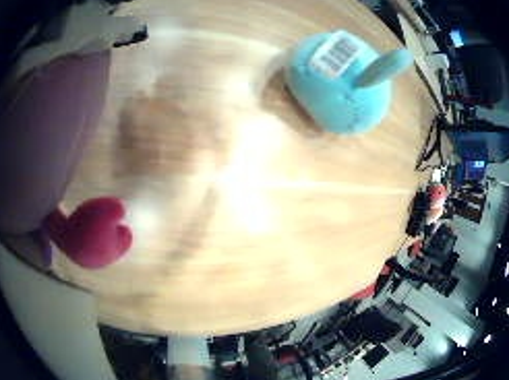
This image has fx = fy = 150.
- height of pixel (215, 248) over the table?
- 0.0 centimeters
